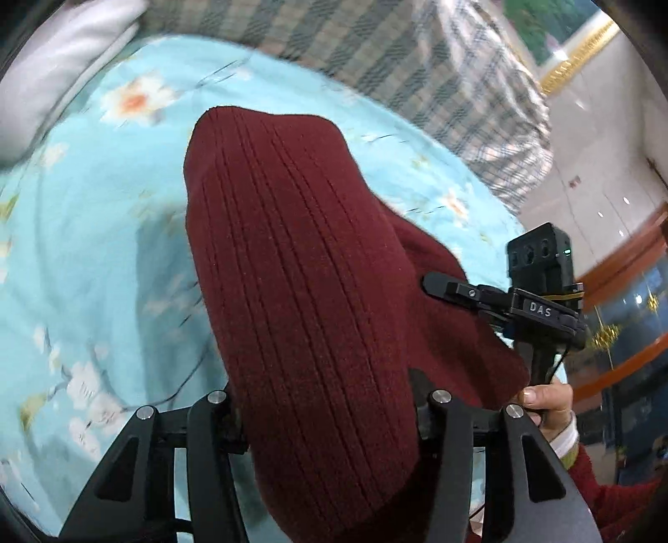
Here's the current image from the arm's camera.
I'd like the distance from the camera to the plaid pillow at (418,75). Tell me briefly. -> Estimated at 36.8 cm.
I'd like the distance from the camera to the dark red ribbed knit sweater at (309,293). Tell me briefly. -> Estimated at 7.6 cm.
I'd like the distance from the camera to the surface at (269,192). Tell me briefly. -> Estimated at 8.7 cm.
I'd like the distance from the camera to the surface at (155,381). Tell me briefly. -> Estimated at 12.1 cm.
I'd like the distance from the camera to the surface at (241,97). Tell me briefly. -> Estimated at 26.8 cm.
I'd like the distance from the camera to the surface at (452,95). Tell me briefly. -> Estimated at 41.3 cm.
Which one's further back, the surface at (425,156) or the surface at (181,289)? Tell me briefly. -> the surface at (425,156)
